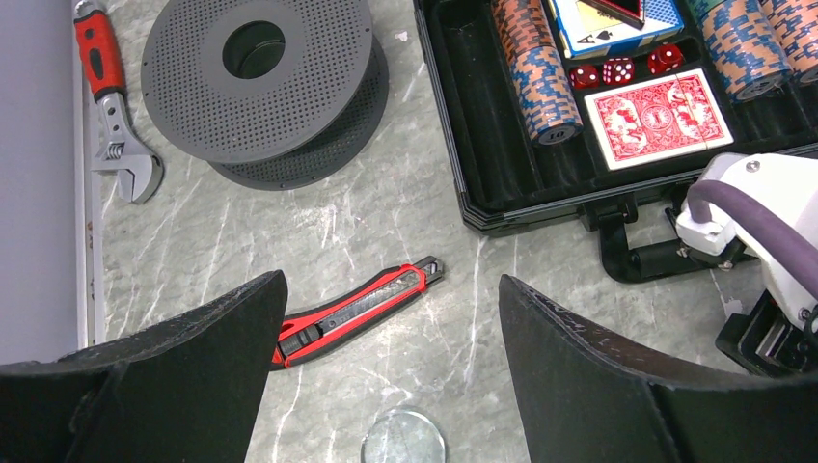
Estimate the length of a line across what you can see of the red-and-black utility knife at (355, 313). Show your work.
Actual span ~ 3.3 cm
Edges: (346, 293), (364, 331)
Span in pixels = sqrt((364 - 346)**2 + (331 - 293)**2) = 42 px
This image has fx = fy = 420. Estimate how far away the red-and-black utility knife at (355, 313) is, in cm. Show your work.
Depth = focal length * actual span / span in pixels = 420 * 3.3 / 42 = 33.0 cm
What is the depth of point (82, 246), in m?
0.41
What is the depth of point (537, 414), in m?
0.10
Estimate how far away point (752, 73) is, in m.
0.29
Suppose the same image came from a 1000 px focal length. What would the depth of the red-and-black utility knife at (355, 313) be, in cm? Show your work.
Depth = focal length * actual span / span in pixels = 1000 * 3.3 / 42 = 78.6 cm
